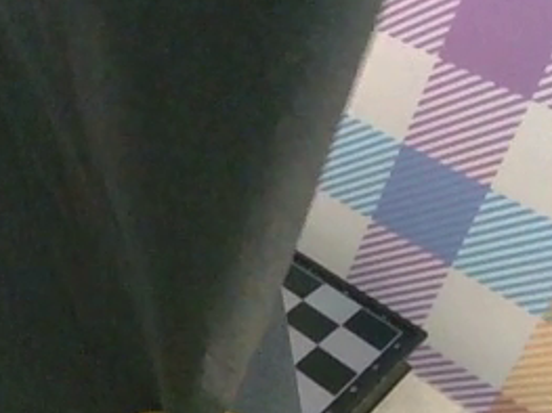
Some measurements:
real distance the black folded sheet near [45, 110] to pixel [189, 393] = 3.3 centimeters.
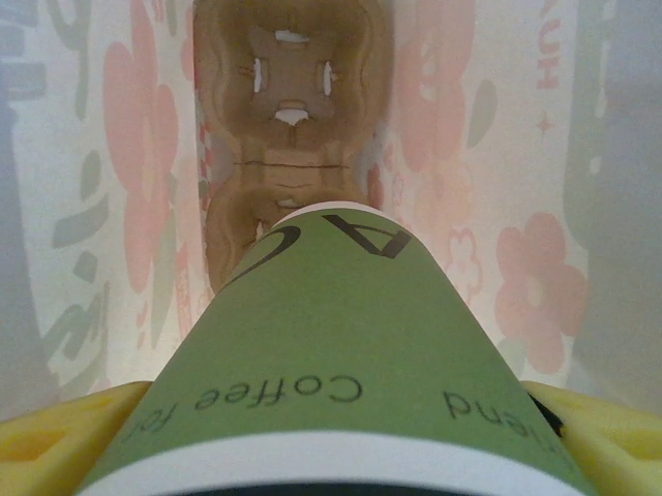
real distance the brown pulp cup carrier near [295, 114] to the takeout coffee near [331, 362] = 22.9 centimeters.
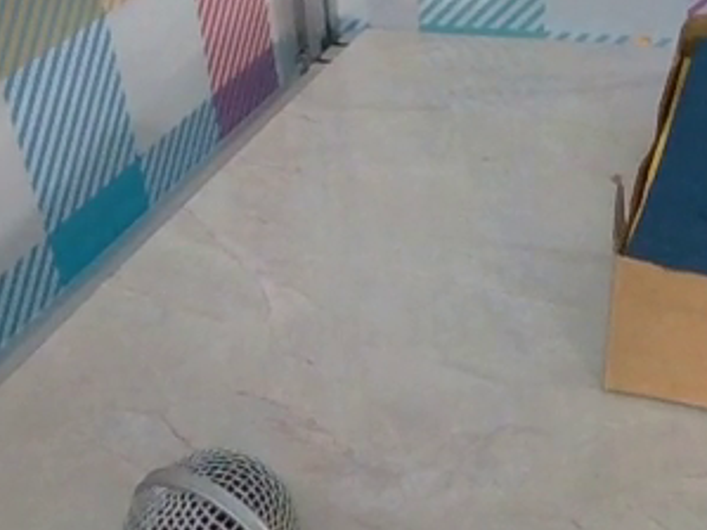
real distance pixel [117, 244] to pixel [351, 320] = 20.9 centimeters.
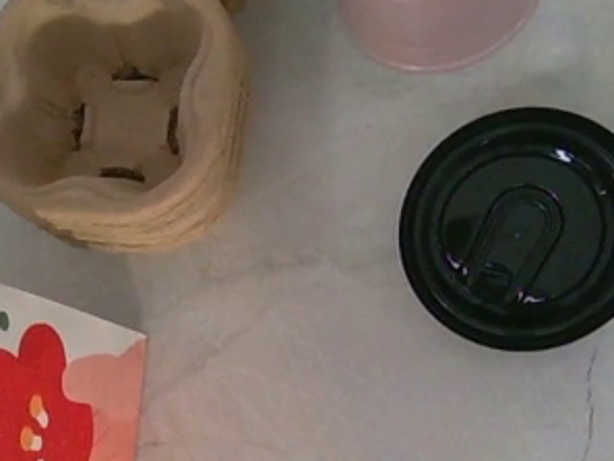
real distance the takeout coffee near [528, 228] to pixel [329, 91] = 11.8 centimeters.
